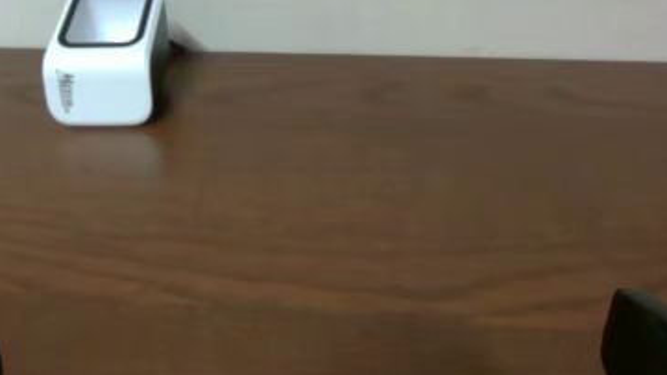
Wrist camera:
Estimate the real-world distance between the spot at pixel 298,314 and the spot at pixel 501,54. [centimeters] 38.6 cm
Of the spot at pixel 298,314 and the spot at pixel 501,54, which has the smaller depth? the spot at pixel 298,314
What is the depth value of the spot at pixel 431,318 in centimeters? 32.9 cm
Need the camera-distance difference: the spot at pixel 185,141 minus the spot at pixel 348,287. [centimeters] 12.3 cm
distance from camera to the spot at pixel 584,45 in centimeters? 59.1 cm
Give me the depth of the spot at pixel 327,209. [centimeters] 40.2 cm
